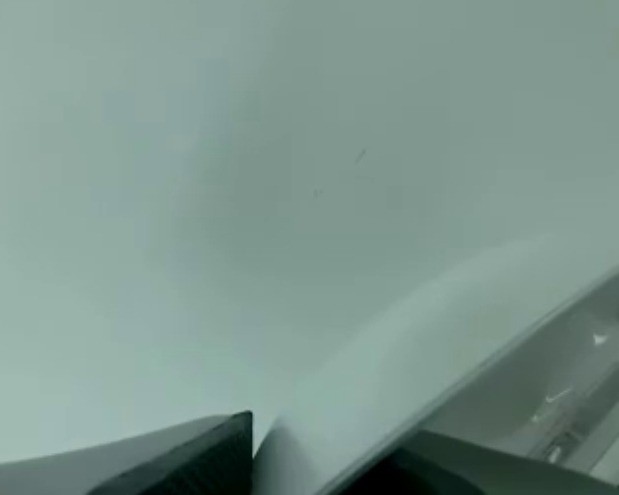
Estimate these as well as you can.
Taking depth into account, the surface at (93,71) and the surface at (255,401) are 21.4in apart.
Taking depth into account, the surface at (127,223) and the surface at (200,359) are 8.8in apart.
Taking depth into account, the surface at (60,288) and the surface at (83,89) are 12.2in apart.
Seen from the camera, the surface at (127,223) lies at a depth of 14.6in.
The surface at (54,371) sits 16.3in from the camera.
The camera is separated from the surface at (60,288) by 15.3in.
